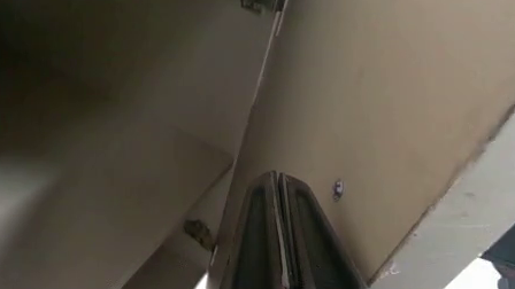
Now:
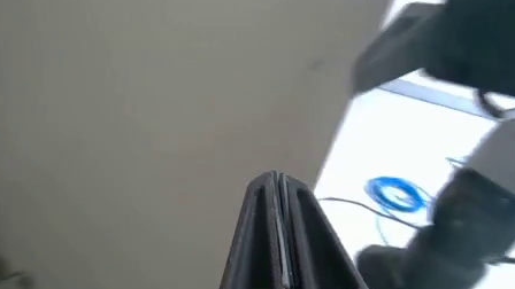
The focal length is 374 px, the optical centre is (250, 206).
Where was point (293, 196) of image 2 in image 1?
on the gripper
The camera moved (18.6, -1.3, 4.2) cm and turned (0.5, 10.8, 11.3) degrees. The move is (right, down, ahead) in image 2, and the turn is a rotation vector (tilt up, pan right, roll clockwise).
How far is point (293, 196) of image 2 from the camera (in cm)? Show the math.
Match in image 1: it moves with the camera, so can't triangulate
Depth ≈ 10.5 cm
